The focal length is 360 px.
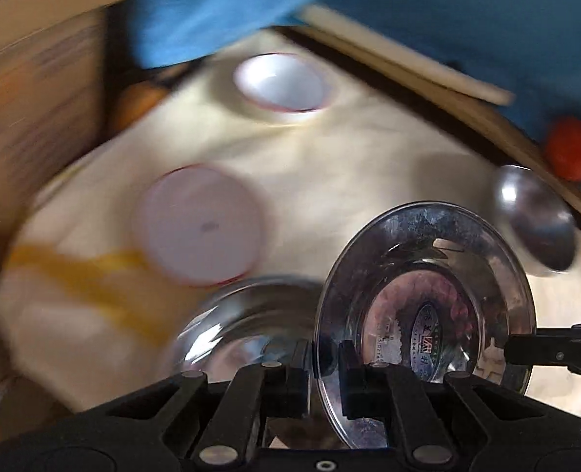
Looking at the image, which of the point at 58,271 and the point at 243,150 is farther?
the point at 243,150

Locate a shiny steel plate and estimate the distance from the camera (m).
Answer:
(425,297), 0.178 m

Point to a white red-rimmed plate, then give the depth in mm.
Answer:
(200,224), 260 mm

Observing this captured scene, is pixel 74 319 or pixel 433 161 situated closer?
pixel 74 319

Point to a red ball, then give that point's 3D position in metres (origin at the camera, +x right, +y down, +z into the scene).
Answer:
[573,148], at (0.288, -0.097, 0.285)

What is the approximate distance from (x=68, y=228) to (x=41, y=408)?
121mm

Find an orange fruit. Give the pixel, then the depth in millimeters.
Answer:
[139, 102], 256 millimeters

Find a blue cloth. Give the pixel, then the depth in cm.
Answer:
(469, 0), 27.9 cm

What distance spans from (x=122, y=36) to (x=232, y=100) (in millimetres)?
132

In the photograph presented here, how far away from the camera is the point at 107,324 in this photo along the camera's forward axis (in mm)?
208

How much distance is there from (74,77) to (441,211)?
247mm

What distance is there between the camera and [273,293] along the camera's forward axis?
22.8 centimetres

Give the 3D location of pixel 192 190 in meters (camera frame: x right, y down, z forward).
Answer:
(-0.072, -0.034, 0.261)

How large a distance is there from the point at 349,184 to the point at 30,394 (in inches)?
11.99

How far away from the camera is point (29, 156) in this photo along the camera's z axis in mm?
193

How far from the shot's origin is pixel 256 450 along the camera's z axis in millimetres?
60

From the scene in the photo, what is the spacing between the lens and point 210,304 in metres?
0.213

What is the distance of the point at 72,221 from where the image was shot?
20.8cm

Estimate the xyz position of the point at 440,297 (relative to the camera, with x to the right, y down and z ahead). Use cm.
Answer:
(7.9, 3.2, 17.9)

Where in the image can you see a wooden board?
[420, 63]

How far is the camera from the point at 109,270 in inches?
8.74

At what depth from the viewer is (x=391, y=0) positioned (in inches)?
12.09
